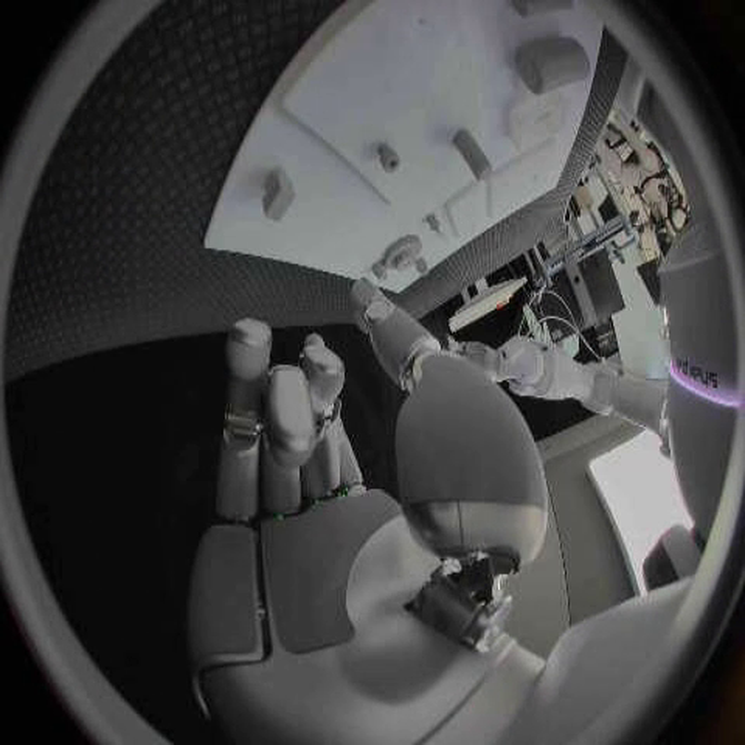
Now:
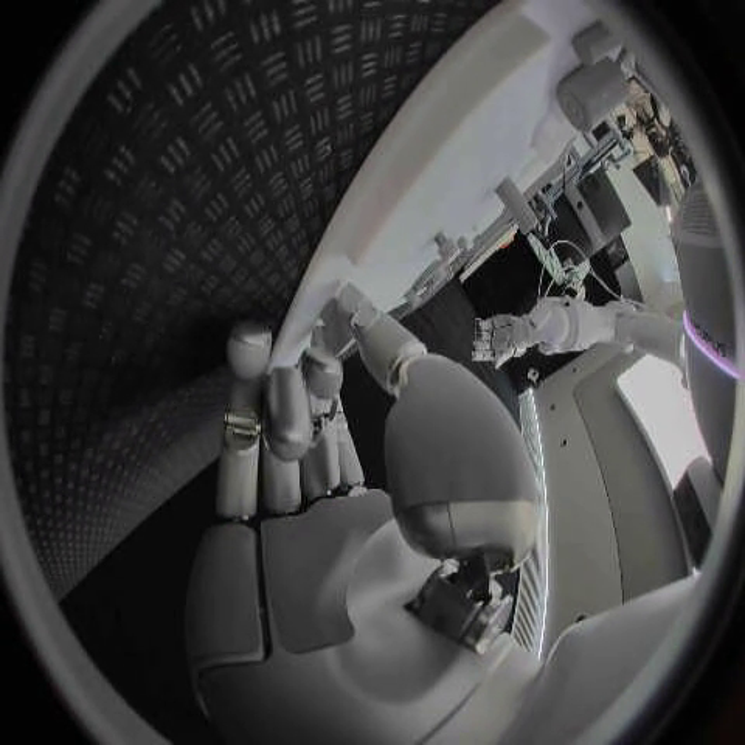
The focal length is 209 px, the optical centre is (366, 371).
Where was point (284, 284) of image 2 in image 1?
[236, 127]
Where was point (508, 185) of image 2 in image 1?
[467, 137]
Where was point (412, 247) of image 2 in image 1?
[349, 138]
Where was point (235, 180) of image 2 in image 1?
[222, 25]
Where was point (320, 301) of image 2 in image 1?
[264, 166]
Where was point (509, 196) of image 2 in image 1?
[464, 141]
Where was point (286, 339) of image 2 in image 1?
[229, 194]
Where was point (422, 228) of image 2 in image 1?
[357, 117]
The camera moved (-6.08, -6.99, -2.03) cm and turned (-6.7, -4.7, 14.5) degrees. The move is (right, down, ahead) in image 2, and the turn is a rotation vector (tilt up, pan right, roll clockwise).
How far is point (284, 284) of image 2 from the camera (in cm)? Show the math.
Match in image 1: (236, 127)
Lens distortion: too large to triangulate
Depth ≈ 9.1 cm
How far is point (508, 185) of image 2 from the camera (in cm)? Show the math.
Match in image 1: (467, 137)
Lens distortion: too large to triangulate
Depth ≈ 11.1 cm
